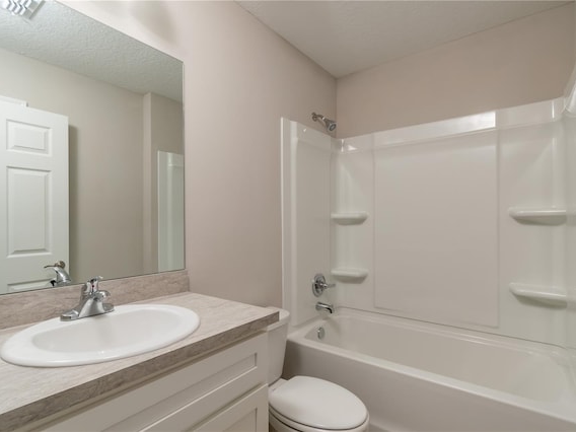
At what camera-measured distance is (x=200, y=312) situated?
1006 millimetres

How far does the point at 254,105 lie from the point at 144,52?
0.66 metres

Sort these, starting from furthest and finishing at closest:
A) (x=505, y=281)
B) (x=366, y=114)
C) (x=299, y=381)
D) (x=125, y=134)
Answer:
(x=366, y=114) > (x=505, y=281) > (x=299, y=381) > (x=125, y=134)

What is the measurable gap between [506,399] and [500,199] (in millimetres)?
1126

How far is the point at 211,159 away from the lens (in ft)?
5.02

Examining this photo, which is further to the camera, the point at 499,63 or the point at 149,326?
the point at 499,63

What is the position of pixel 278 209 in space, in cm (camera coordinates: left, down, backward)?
(6, -4, -194)

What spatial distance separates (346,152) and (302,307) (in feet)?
4.13

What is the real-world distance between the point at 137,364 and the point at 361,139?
2.16 m

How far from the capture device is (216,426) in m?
0.81

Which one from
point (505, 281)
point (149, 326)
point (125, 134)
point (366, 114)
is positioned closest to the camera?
point (149, 326)

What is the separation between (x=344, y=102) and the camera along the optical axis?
8.40 feet

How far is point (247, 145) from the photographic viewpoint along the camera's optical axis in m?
1.74

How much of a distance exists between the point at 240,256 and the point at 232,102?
0.84m

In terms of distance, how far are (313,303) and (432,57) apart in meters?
1.94

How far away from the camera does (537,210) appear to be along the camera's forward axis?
169 cm

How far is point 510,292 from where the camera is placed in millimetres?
1813

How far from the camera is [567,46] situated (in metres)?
1.72

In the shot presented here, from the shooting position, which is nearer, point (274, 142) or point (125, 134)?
point (125, 134)

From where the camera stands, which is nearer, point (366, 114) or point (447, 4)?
point (447, 4)

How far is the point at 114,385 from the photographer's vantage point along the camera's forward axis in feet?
1.97

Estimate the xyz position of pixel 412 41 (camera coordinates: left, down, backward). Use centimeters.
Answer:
(-84, -118, -204)

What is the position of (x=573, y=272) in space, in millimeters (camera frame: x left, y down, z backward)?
(-1397, 276, -1473)
